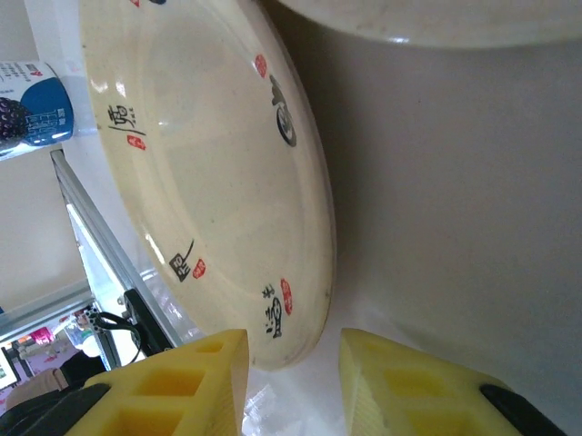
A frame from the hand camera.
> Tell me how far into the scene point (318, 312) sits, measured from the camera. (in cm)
Measured from the camera, point (318, 312) is 9.4 cm away.
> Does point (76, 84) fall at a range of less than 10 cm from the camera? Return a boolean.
False
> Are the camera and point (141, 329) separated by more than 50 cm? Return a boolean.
False
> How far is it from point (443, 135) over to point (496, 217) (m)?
The distance of point (443, 135) from point (496, 217) is about 0.018 m.
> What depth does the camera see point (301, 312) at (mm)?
Measured from the camera, point (301, 312) is 107 mm away.
